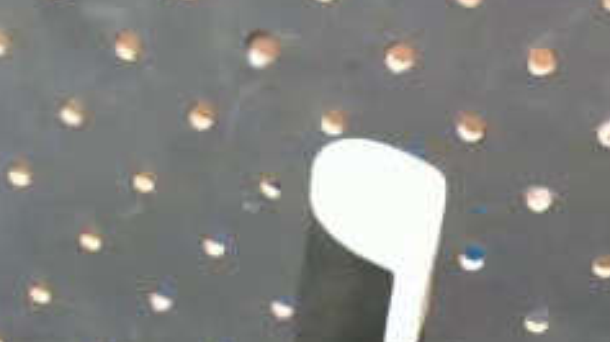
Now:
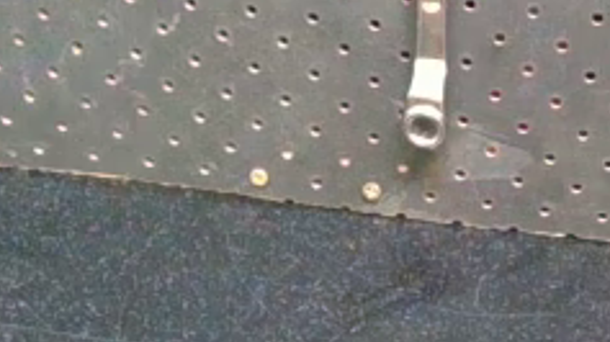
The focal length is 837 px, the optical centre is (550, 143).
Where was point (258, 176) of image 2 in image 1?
out of view
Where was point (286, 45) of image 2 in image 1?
out of view
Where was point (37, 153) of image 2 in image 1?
out of view
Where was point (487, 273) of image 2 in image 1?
out of view
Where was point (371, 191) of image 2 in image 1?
out of view
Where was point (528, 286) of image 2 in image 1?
out of view
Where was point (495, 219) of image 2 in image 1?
out of view
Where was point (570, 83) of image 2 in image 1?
out of view
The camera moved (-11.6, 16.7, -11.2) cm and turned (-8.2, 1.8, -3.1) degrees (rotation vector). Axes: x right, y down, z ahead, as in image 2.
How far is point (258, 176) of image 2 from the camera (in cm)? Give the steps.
Same point in image 1: out of view, so can't triangulate
Depth by eye ≈ 38.3 cm
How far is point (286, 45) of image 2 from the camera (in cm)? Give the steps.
Same point in image 1: out of view, so can't triangulate
Depth by eye ≈ 35.3 cm
